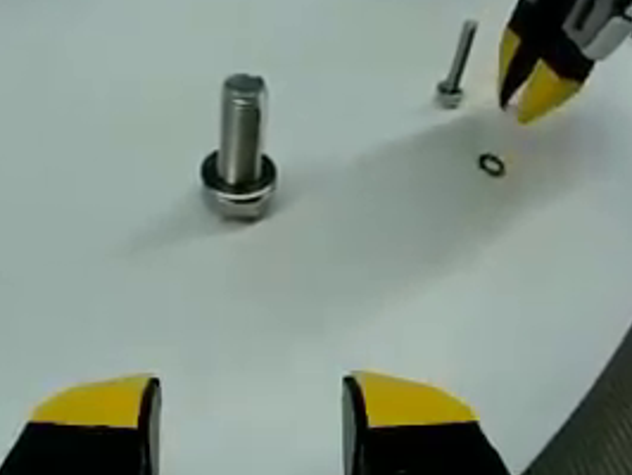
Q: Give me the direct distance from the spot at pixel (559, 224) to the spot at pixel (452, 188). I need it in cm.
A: Close to 7.1 cm.
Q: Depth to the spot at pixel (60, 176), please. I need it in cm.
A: Maybe 24.0 cm.
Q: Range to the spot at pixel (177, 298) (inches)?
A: Approximately 8.2 in.
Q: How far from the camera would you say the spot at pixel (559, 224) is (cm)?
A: 27.6 cm.
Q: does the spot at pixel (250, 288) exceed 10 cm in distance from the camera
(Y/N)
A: Y
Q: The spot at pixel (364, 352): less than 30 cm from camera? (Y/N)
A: Y
